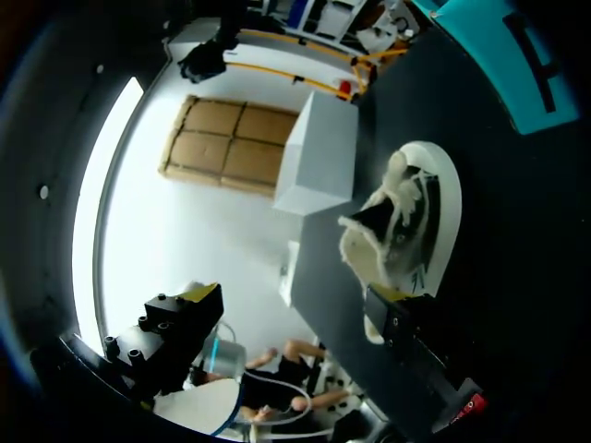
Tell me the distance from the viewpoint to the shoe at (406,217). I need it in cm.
16.6 cm.
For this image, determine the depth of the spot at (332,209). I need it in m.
0.547 m.
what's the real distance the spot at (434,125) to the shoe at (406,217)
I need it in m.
0.177 m.
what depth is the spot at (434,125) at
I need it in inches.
8.4 in.
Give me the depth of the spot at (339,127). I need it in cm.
46.0 cm.
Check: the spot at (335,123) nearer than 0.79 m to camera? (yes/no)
Yes.
